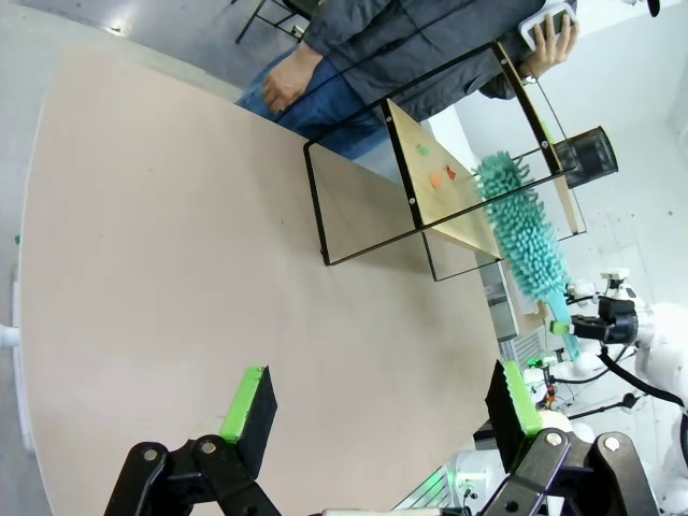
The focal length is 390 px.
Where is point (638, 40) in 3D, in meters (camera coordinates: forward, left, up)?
(1.895, -2.143, 1.629)

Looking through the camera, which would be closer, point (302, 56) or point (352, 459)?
point (352, 459)

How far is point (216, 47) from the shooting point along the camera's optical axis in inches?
65.53

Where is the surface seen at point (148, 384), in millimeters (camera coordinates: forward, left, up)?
(297, 168, -104)

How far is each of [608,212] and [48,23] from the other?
4035mm

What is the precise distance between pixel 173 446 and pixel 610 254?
3.619 m

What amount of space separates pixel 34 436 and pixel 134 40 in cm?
162.1

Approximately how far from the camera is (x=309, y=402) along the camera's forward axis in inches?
17.51

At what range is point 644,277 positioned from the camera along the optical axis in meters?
2.660

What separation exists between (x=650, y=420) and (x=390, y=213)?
3.439 m

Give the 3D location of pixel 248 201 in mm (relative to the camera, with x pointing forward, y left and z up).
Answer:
(475, 119, 78)

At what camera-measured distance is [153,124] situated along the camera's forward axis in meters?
0.383

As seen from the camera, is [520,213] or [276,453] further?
[520,213]

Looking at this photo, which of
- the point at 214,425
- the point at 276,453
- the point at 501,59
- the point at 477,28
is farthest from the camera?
the point at 477,28

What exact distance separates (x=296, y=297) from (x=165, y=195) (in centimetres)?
20.5

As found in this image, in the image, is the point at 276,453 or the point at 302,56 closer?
the point at 276,453

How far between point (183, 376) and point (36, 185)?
0.722ft

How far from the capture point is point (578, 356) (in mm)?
670

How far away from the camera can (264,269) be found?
1.509 feet

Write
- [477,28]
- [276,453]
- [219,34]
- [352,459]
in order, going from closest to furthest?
1. [276,453]
2. [352,459]
3. [477,28]
4. [219,34]

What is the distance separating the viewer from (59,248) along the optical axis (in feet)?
0.870

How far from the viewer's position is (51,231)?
0.856 ft

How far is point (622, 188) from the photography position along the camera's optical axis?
2.846 metres
